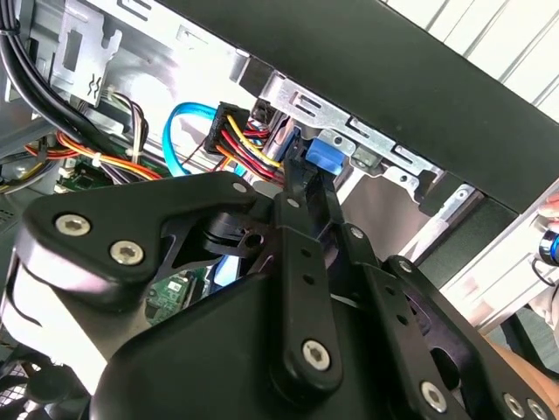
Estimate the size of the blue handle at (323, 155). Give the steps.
Physical size ~ 1.7 cm
Endpoints: (308, 148), (342, 165)
Size in pixels = sqrt((342 - 308)**2 + (165 - 148)**2) = 38 px
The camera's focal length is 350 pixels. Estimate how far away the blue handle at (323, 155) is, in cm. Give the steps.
Depth = focal length * physical size / size in pixels = 350 * 1.7 / 38 = 15.7 cm
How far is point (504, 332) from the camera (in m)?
0.775
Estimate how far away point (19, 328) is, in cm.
7.8
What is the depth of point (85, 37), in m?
0.224
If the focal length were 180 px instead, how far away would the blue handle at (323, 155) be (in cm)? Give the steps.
Depth = focal length * physical size / size in pixels = 180 * 1.7 / 38 = 8.1 cm
